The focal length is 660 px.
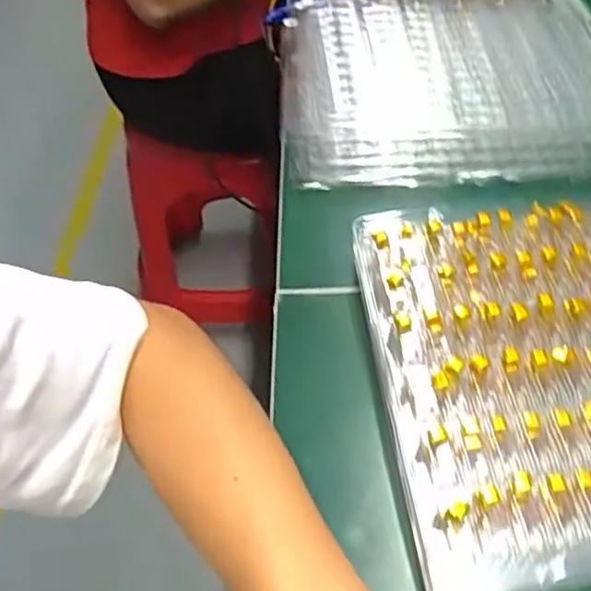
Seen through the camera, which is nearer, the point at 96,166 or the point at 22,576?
the point at 22,576

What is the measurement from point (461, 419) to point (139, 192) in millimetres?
1005

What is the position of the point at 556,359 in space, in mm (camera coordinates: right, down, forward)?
(151, 37, 364)

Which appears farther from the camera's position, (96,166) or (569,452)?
(96,166)

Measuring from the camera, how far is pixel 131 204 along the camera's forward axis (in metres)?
1.280

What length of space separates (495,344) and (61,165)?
108.1 centimetres

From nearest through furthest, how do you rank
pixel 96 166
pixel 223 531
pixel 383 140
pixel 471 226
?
pixel 223 531 < pixel 471 226 < pixel 383 140 < pixel 96 166

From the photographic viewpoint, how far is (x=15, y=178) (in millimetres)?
1319

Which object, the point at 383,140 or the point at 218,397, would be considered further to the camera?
the point at 383,140

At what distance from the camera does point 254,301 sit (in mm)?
1327

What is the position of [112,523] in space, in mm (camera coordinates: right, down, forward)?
(-153, 197, 581)

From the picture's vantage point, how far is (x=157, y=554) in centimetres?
58.2

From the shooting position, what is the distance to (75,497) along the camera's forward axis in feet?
1.149

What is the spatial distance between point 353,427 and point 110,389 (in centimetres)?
14.1

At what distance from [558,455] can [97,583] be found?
1.371 feet

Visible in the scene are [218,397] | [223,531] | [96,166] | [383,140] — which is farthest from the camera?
[96,166]

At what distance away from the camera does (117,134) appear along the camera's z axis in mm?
1185

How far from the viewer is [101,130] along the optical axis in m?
1.203

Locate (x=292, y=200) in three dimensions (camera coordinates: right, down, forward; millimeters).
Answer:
(1, -75, 558)

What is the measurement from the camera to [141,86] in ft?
3.684

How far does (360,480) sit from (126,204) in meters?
1.012

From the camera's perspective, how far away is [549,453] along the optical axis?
1.096ft

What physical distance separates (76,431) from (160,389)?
1.79 inches
